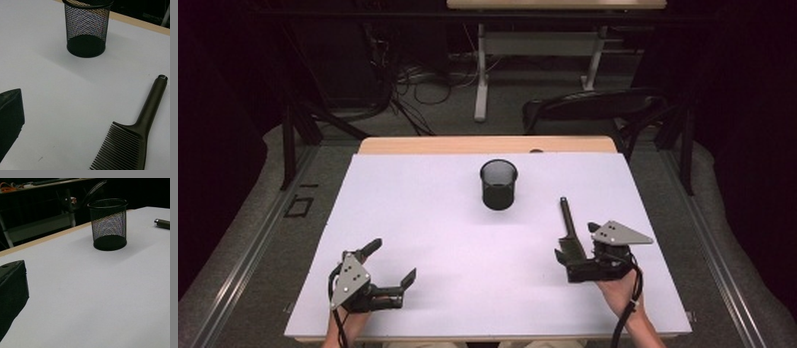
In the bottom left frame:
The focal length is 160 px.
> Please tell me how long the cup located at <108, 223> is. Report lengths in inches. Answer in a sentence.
The actual length of the cup located at <108, 223> is close to 4.8 inches.
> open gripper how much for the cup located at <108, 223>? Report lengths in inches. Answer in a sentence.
The span of the cup located at <108, 223> from edge to edge is 3.0 inches.
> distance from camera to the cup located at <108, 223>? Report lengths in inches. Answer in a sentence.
Along the camera's viewing axis, the cup located at <108, 223> is 13.3 inches out.
